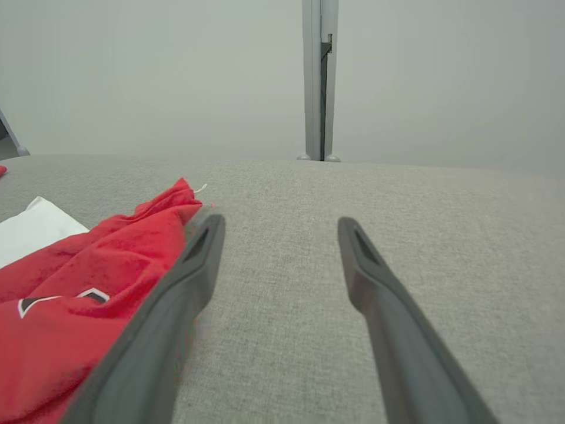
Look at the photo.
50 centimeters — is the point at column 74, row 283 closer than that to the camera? Yes.
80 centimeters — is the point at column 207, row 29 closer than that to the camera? Yes.
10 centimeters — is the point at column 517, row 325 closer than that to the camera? No.
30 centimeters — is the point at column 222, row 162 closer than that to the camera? No.
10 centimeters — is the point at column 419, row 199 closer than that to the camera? No.
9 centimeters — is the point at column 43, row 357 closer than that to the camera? No.
